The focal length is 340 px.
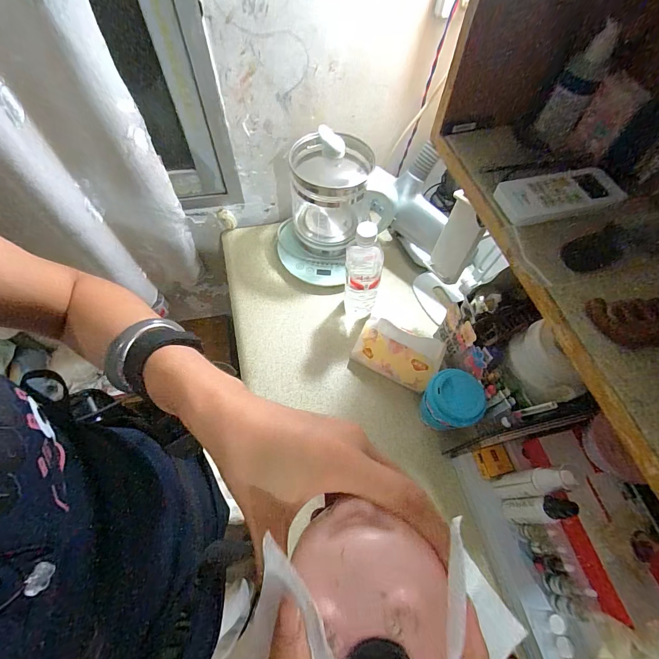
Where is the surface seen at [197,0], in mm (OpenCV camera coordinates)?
(-176, -439, 456)

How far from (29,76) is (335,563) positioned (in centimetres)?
71.9

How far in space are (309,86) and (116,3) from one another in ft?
0.949

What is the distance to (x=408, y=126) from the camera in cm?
64.2

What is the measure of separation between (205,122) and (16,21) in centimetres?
24.9

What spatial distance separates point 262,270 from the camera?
73.3cm

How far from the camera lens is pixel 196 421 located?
0.725 ft

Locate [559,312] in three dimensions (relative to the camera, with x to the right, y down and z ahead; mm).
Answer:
(211, -16, 313)

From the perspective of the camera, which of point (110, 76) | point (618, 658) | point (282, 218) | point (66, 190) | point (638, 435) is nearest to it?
point (638, 435)

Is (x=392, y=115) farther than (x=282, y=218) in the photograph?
No

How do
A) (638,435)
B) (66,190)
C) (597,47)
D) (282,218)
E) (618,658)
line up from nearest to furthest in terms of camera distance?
(638,435) → (597,47) → (618,658) → (66,190) → (282,218)

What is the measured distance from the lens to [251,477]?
0.662 feet

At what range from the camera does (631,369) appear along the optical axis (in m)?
0.278

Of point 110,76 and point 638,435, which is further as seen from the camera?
point 110,76

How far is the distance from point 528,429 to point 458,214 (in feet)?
1.100

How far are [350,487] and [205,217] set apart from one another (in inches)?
28.71

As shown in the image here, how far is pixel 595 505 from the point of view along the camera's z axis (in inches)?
16.90

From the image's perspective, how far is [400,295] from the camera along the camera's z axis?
0.740 m

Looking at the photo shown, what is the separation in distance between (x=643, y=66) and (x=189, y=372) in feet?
1.671

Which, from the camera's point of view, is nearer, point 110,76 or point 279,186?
point 110,76

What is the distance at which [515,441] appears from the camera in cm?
49.5

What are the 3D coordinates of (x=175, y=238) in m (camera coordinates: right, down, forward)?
(-0.352, -0.207, 0.778)

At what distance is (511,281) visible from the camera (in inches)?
20.10
